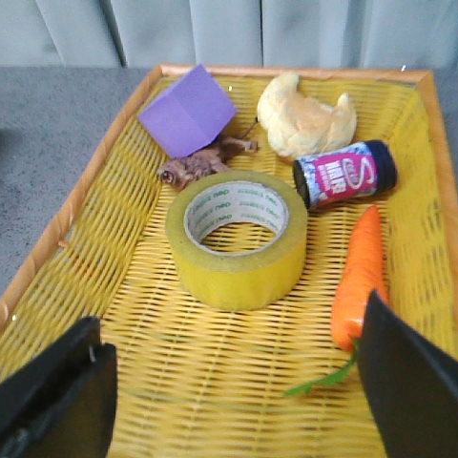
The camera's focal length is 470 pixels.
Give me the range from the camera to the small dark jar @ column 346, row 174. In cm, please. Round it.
40 cm.

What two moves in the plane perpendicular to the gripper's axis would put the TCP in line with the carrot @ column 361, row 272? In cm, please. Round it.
Right by 9 cm, down by 8 cm.

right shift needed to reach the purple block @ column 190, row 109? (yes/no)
No.

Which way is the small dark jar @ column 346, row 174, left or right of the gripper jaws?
Right.

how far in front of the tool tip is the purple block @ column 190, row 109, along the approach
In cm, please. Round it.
35 cm.

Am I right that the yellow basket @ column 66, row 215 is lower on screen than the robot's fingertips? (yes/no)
No.

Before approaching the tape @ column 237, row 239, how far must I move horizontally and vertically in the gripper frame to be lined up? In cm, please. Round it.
Right by 1 cm, down by 9 cm.

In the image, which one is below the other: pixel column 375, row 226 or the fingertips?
The fingertips.

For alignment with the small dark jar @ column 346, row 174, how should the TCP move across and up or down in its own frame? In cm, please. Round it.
Right by 10 cm, down by 3 cm.

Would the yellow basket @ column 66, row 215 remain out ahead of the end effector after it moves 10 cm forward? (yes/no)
Yes.

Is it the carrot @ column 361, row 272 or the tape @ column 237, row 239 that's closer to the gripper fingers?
The carrot.

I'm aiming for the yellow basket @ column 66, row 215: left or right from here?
Left.

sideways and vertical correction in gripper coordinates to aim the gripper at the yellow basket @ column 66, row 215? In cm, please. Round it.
Left by 13 cm, down by 6 cm.

